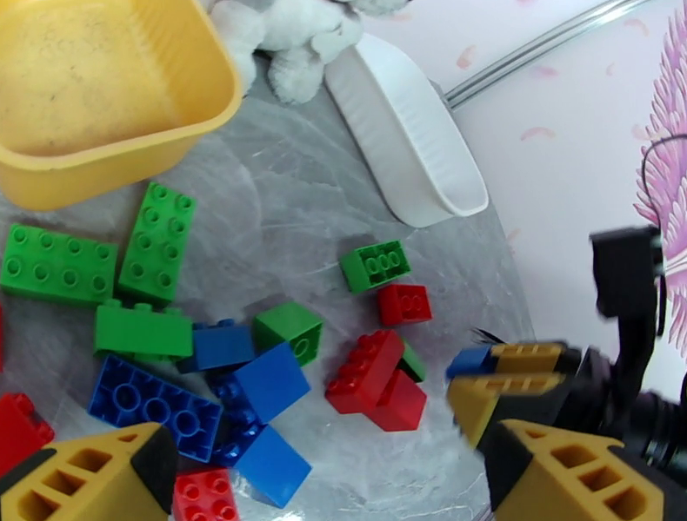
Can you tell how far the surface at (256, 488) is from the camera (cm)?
It's about 15.1 centimeters away.

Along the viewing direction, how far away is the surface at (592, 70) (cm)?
The surface at (592, 70) sits about 51.6 centimeters away.

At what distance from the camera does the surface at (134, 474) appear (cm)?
I'd say 6.3 centimeters.

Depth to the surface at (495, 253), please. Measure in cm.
I'd say 56.2 centimeters.

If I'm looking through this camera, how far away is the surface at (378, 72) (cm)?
It's 45.2 centimeters away.

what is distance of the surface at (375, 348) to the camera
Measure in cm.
About 25.0 centimeters.

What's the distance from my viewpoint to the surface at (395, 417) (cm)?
It's roughly 24.1 centimeters from the lens.

